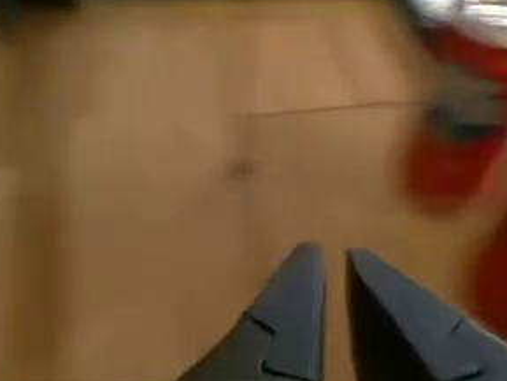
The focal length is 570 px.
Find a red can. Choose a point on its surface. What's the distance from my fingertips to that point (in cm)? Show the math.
Where the fingertips would meet: pixel (349, 269), depth: about 10.9 cm
Red can: pixel (490, 35), depth: about 27.6 cm
Forward = object depth - fingertip depth = 27.6 - 10.9 = 16.7 cm
Right of the fingertips: about 8.5 cm
Down from the fingertips: about -8.5 cm
Total distance = sqrt(forward^2 + right^2 + down^2) = sqrt(16.7^2 + 8.5^2 + (-8.5)^2) = 20.6 cm
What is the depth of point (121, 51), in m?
0.505
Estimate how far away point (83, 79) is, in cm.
47.3
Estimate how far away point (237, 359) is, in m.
0.063
